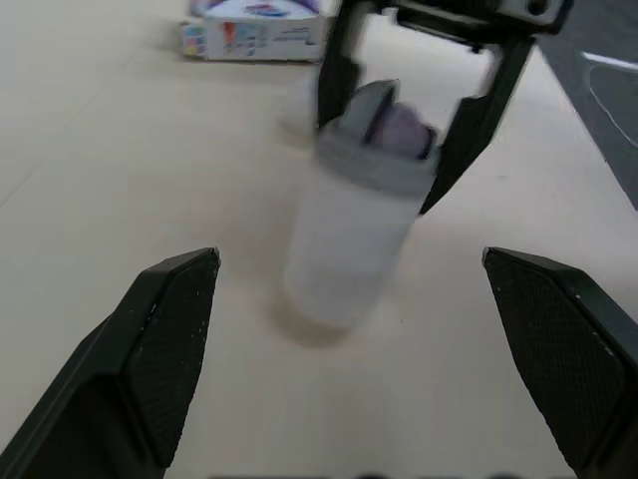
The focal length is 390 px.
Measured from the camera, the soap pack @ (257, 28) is 28.8 centimeters away.
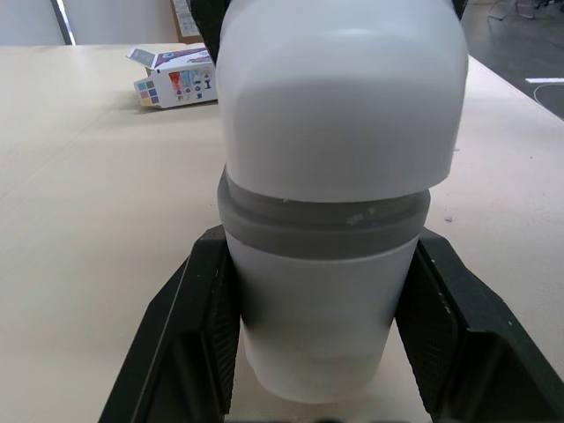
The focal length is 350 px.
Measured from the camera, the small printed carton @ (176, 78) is 29.9 centimeters away.
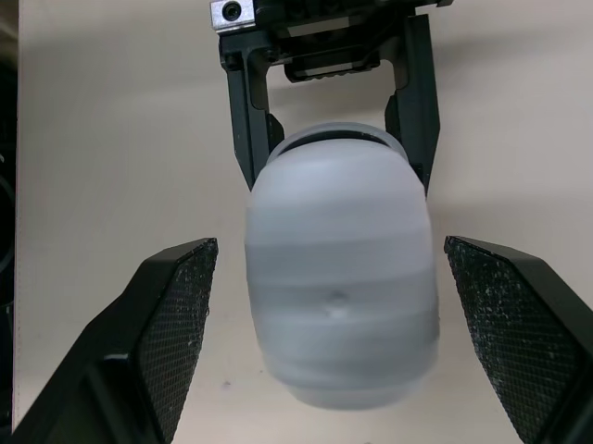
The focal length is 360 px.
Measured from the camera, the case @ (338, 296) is 8.1 centimeters away.
